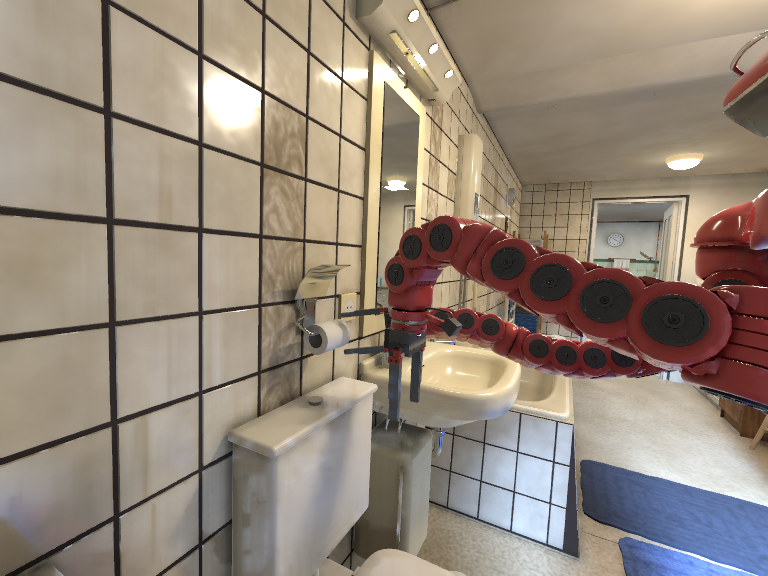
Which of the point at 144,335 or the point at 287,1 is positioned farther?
the point at 287,1

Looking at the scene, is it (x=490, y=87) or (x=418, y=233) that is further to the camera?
(x=490, y=87)

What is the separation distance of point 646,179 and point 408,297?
4.585m

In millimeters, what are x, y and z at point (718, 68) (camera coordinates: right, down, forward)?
(1619, -1062, 1695)

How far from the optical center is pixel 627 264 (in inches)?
282.79

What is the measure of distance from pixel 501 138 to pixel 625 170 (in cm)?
173.4

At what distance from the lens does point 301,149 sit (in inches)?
33.12

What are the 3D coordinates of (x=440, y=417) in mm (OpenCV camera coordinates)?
(169, 388, 1049)

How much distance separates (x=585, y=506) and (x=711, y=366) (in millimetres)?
1955

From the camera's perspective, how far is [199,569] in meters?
0.678

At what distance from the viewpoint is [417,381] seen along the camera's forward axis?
66.3 cm

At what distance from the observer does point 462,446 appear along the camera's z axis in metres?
1.716

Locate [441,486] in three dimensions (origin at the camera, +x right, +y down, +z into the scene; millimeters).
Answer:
(288, 993, 1752)

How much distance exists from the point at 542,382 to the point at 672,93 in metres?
2.159

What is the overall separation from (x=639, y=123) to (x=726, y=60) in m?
0.830

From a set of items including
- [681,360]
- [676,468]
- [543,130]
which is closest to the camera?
[681,360]

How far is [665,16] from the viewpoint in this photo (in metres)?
1.416

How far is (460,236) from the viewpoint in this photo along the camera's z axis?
1.618ft

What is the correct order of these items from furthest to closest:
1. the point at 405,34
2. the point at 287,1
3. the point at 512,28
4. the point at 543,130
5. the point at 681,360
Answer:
the point at 543,130
the point at 512,28
the point at 405,34
the point at 287,1
the point at 681,360

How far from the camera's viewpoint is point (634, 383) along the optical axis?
12.430 ft

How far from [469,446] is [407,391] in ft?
2.780

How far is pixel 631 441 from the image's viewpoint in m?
2.506

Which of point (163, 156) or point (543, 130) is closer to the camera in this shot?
point (163, 156)
